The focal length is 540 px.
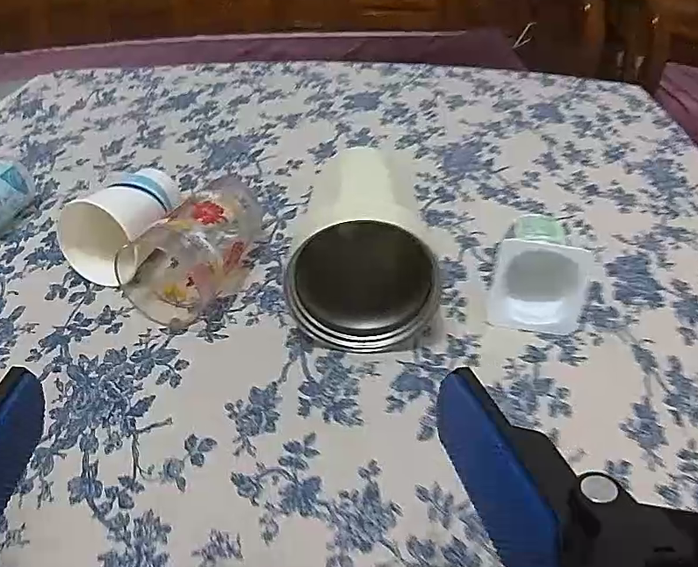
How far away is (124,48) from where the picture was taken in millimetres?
1235

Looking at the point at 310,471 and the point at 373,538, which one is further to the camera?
the point at 310,471

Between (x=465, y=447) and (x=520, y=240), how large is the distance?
227 mm

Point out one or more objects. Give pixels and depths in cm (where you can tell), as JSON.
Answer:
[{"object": "tumbler", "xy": [367, 246], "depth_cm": 32.4}, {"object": "paper cup", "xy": [117, 224], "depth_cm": 34.0}, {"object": "flowered glass", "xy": [191, 250]}, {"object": "plastic cup", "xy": [543, 272], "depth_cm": 32.4}]

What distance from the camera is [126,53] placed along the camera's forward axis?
1.19 metres

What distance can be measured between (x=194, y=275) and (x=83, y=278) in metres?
0.12

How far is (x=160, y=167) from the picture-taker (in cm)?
49.8

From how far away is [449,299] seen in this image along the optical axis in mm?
363

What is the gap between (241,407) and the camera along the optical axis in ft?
0.96

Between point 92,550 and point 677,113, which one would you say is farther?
point 677,113

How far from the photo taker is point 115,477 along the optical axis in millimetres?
252

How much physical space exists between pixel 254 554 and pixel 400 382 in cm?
12.9

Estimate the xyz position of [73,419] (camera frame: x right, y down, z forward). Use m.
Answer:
(-0.155, 0.083, 0.276)

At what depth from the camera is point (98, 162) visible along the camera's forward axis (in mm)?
513

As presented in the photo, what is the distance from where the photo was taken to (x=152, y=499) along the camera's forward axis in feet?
0.81

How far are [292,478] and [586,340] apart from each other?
8.14 inches

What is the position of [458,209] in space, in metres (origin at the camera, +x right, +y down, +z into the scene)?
(0.094, -0.061, 0.449)

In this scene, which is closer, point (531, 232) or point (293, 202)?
point (531, 232)
